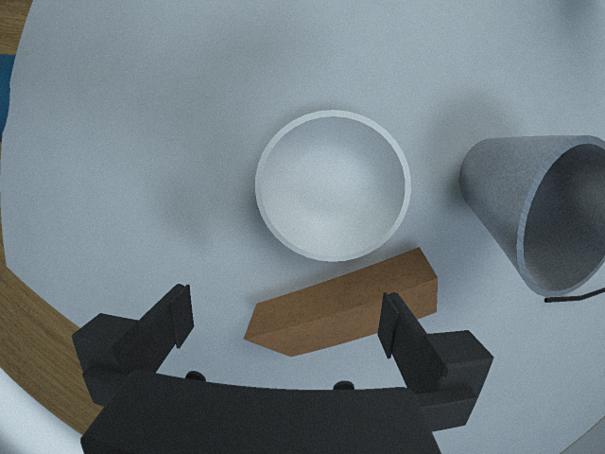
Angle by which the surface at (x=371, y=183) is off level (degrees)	18
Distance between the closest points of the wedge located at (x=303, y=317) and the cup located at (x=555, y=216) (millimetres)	34
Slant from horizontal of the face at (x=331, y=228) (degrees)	42
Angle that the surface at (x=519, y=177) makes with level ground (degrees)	82
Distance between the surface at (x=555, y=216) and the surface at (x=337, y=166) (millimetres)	122
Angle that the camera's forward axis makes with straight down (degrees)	22
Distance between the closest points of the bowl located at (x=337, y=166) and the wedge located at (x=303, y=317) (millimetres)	19
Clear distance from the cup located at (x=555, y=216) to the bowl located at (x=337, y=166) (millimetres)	32
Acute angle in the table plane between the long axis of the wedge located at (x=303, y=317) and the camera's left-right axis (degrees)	24
